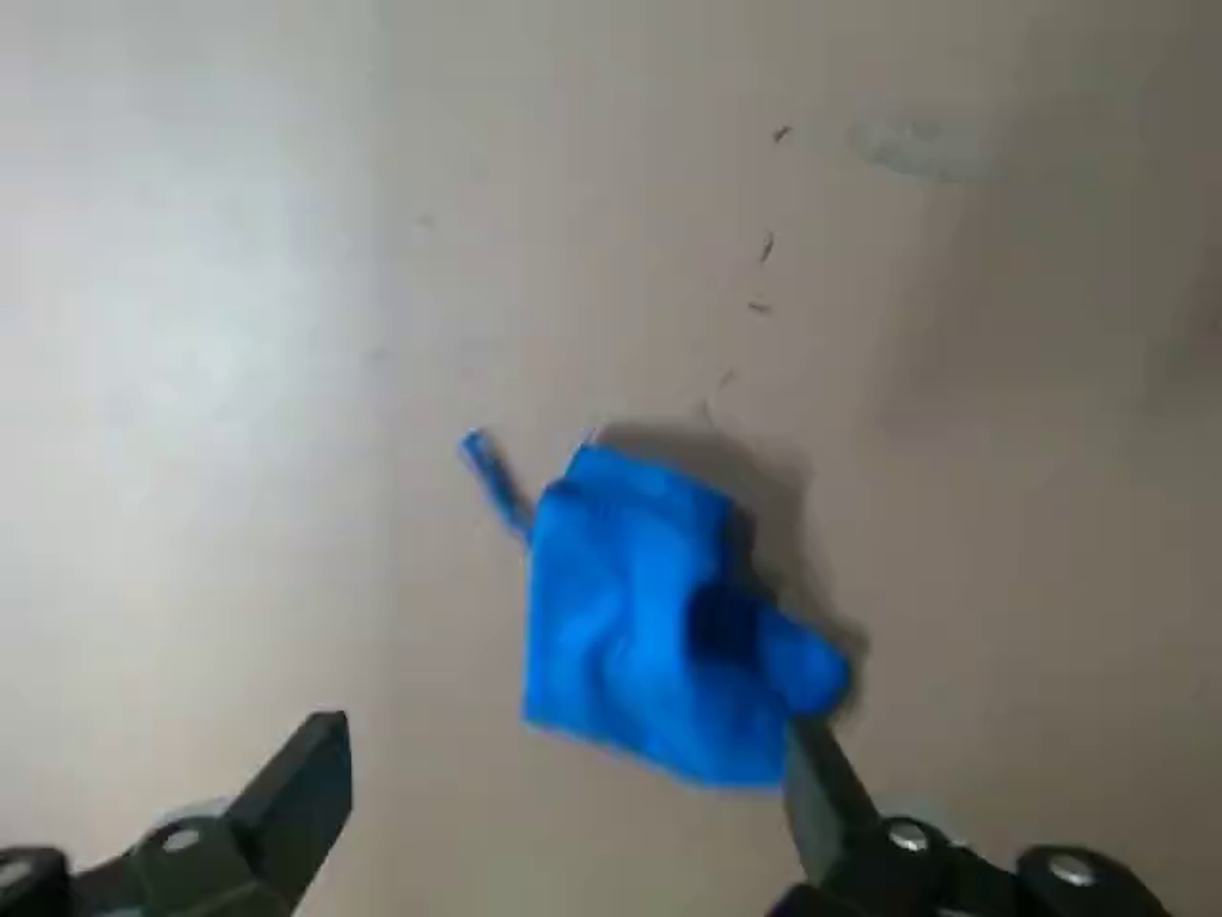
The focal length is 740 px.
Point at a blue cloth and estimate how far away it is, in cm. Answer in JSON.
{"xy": [659, 660], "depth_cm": 28.3}
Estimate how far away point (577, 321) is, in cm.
30.0
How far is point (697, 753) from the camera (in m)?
0.29
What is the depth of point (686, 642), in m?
0.28
